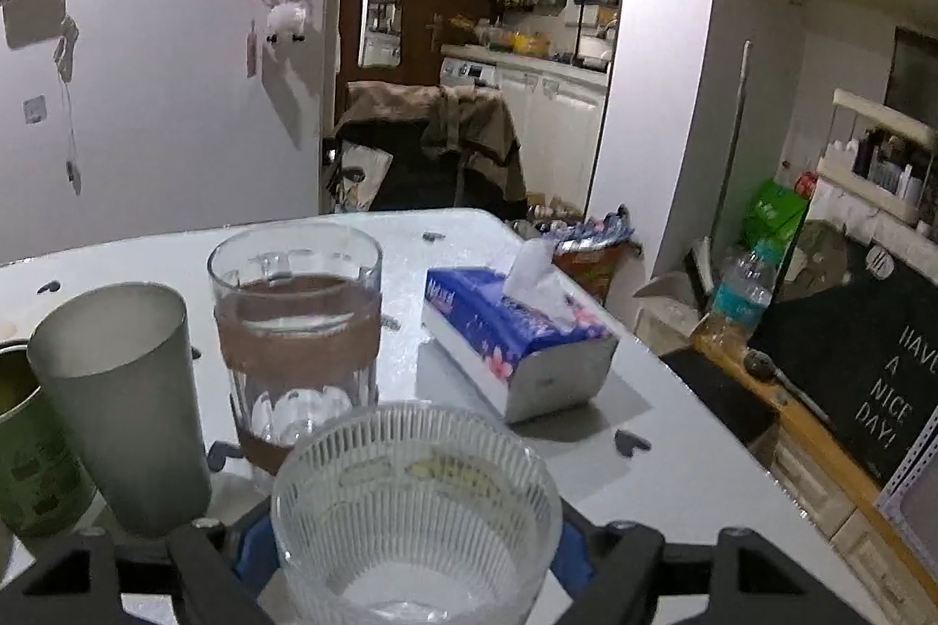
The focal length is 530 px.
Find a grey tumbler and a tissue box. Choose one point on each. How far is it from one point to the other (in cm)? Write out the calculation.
Grey tumbler: at (108, 381), depth: about 17.8 cm
Tissue box: at (530, 368), depth: about 30.4 cm
Gap in the image plane: about 18.6 cm
Depth gap = 30.4 - 17.8 = 12.6 cm
Distance = sqrt(gap in the image plane^2 + depth gap^2) = sqrt(18.6^2 + 12.6^2) = 22.5 cm
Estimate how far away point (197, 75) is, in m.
0.903
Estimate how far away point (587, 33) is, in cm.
176.0
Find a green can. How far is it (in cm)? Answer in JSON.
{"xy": [6, 428], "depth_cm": 18.8}
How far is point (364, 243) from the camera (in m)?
0.233
